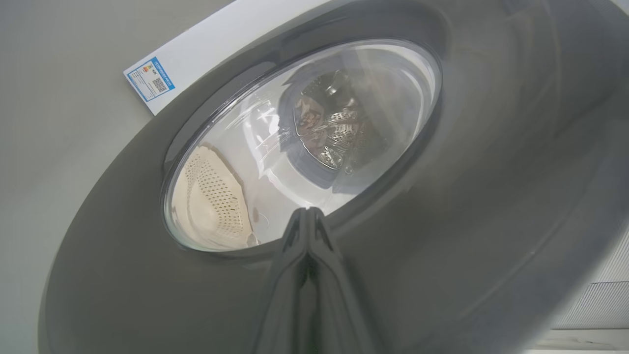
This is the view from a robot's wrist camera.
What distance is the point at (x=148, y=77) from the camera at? 50.3 cm
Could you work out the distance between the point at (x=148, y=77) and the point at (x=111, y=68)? 7.3 cm
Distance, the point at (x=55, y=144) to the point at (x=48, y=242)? 16.3 cm
